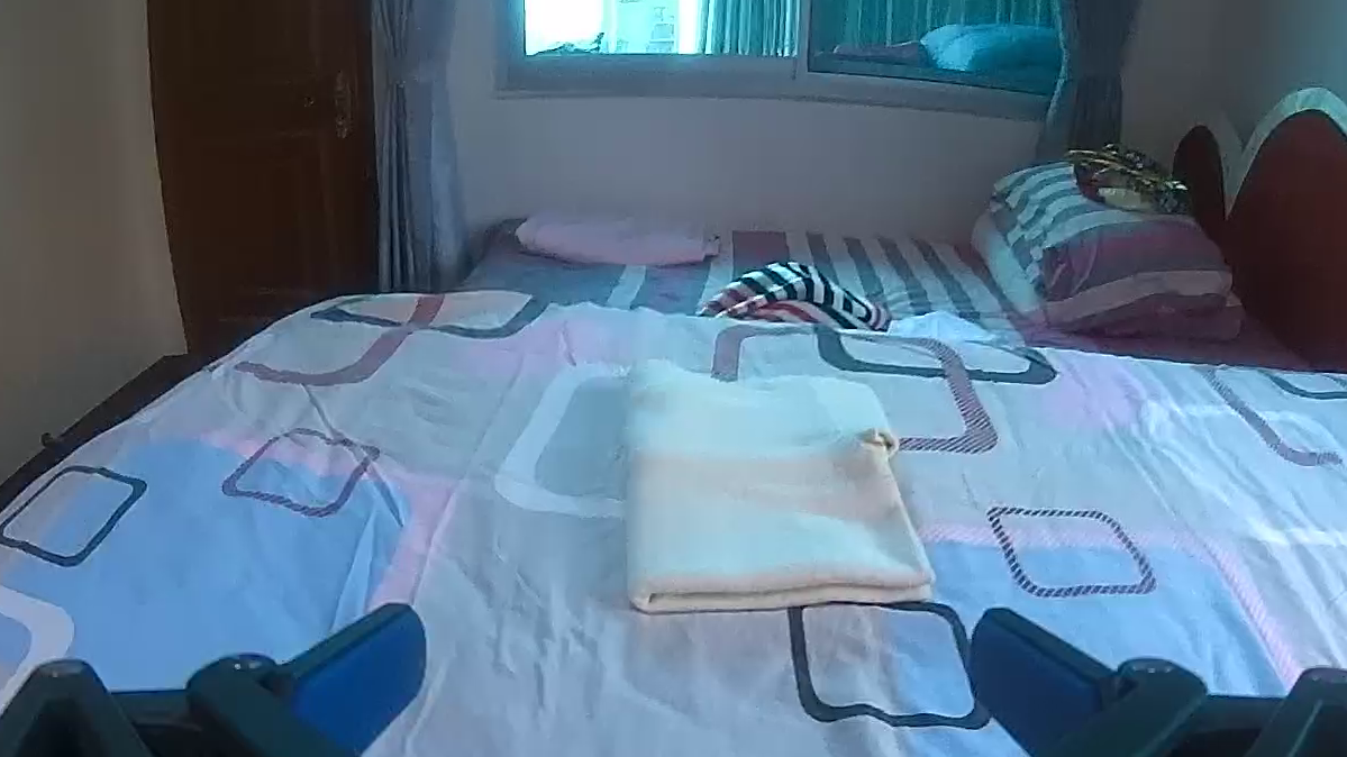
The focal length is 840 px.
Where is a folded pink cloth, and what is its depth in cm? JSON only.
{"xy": [612, 236], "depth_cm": 212.9}
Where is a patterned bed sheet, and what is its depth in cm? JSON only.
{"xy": [219, 508], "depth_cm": 51.5}
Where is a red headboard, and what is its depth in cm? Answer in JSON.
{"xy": [1319, 236], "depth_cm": 147.4}
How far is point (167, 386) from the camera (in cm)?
241.6
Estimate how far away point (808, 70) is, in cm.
220.9
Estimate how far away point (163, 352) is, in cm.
250.7
